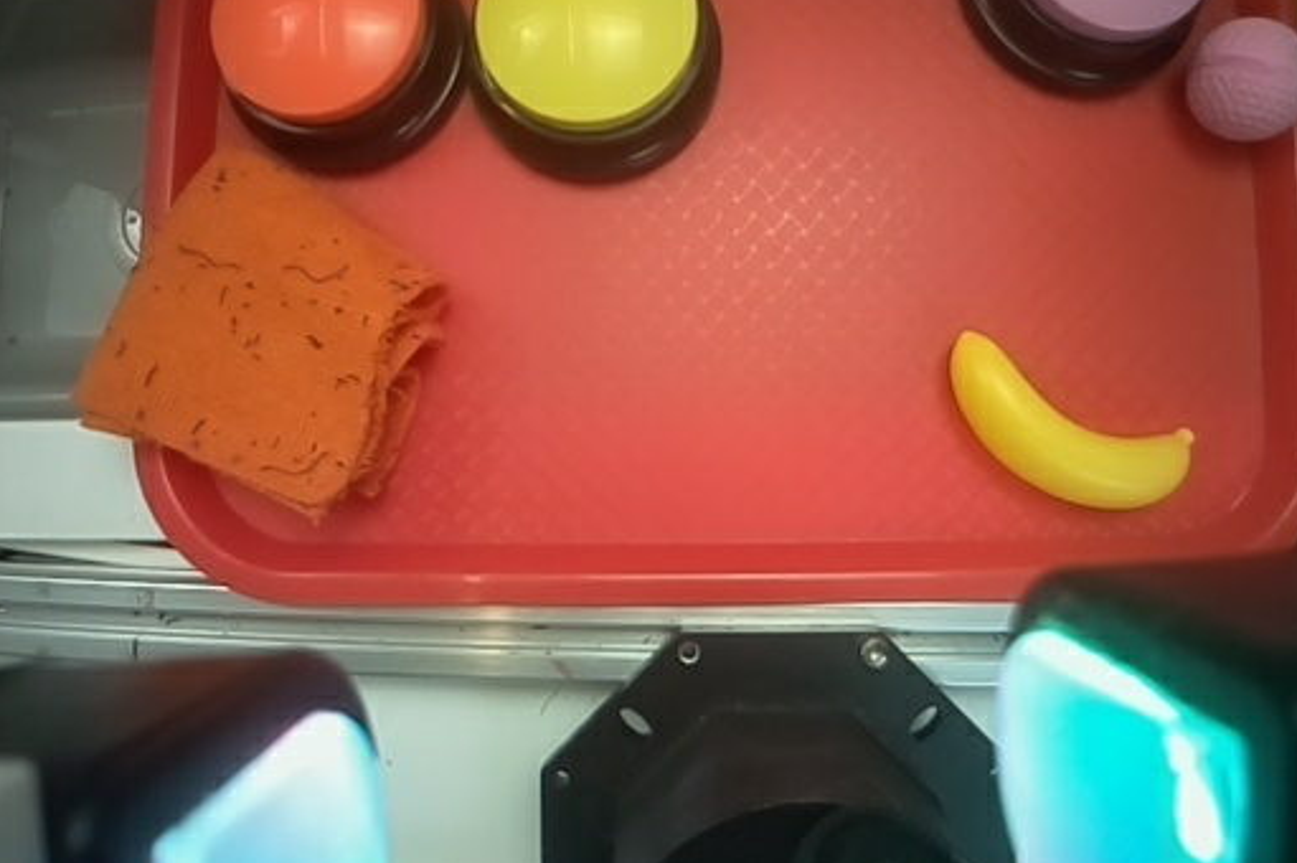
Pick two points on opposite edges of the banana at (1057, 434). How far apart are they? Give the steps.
True size ~ 9.1 cm
Opposite edges: (952, 385), (1176, 489)
Size in the image = sqrt((1176 - 952)**2 + (489 - 385)**2) = 247 px
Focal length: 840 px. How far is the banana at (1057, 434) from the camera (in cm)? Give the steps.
Depth = focal length * true size / size in the image = 840 * 9.1 / 247 = 30.9 cm
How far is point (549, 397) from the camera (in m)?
0.310
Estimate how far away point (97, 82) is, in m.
0.310
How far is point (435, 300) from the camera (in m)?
0.295
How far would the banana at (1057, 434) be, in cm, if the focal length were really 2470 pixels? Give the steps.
Depth = focal length * true size / size in the image = 2470 * 9.1 / 247 = 91.0 cm
